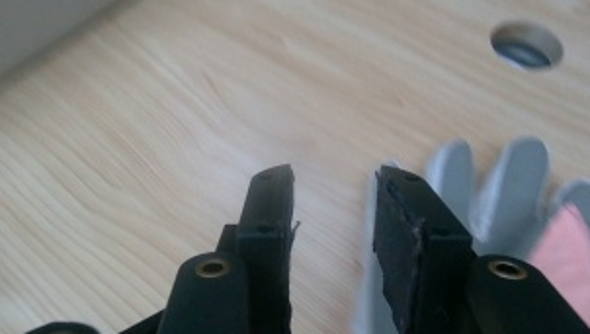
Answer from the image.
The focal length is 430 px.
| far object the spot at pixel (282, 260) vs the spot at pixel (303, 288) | spot at pixel (303, 288) |
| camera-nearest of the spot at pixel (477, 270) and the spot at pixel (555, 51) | spot at pixel (477, 270) |
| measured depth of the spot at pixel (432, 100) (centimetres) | 28.1 |
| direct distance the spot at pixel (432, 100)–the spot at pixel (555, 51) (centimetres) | 10.4 |
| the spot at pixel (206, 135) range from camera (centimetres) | 26.9 |
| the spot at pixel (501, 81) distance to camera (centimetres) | 28.9 |
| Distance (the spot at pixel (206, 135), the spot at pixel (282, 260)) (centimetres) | 20.2 |
